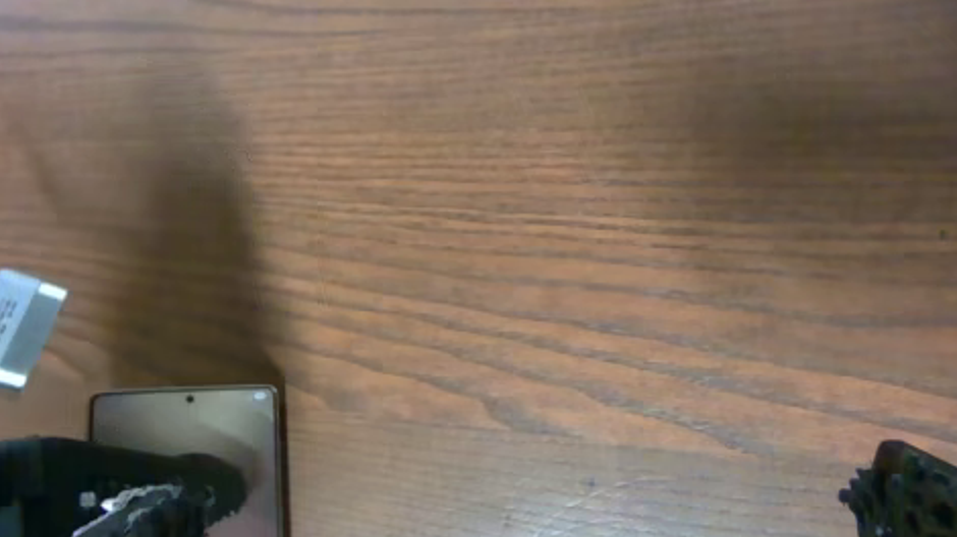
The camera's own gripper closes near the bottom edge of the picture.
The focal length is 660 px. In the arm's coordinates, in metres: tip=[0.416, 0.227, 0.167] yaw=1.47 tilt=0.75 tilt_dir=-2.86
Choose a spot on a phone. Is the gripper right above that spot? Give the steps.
Phone: pixel (216, 420)
Where the gripper would land: (658, 483)
Error right in the picture ≈ -0.206 m
Error up in the picture ≈ 0.025 m
Picture right, in the arm's axes = (cos(yaw), sin(yaw)) = (cos(1.47), sin(1.47)) = (0.101, 0.995)
Picture up, in the arm's axes = (-sin(yaw), cos(yaw)) = (-0.995, 0.101)
Move = error right · picture right + error up · picture up = -0.206 · (0.101, 0.995) + 0.025 · (-0.995, 0.101) = (-0.046, -0.202) m
New position = tip + move = (0.416, 0.227) + (-0.046, -0.202) = (0.370, 0.025) m
Length of the move = √((-0.046)² + (-0.202)²) = 0.207 m
Lined up (within 0.02 m)? 0.207 ≥ 0.02, so no
